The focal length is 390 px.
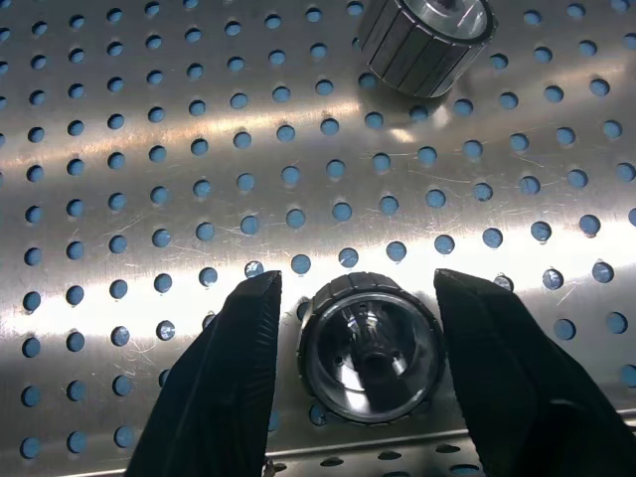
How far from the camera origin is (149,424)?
0.197 ft

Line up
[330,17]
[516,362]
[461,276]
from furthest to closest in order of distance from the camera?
[330,17] > [461,276] > [516,362]

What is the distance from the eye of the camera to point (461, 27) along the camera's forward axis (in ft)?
0.418

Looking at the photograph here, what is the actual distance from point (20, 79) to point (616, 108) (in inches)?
9.25

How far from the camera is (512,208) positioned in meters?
0.135

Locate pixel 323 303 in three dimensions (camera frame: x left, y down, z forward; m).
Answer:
(-0.003, 0.017, 0.104)

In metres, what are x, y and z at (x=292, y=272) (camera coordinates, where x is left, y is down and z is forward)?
(0.007, 0.011, 0.134)

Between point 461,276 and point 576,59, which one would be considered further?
point 576,59

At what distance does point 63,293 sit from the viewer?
0.446ft

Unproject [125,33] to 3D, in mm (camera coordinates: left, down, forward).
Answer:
(78, -87, 163)

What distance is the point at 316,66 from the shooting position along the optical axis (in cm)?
15.3

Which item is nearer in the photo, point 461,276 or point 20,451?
point 461,276

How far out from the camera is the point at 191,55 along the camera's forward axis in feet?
0.520

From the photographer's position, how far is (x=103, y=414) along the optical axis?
12.7 centimetres

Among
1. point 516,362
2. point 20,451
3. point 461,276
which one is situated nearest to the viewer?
point 516,362

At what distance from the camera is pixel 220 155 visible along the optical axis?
146mm

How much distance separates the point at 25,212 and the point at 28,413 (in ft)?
0.233

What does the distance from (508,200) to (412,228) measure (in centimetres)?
3.5

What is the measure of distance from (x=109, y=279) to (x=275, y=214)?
62 mm

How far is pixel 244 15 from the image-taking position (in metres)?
0.162

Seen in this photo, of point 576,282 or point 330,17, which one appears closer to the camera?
point 576,282

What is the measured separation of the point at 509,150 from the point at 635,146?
0.045 meters

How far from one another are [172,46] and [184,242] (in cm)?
8.5
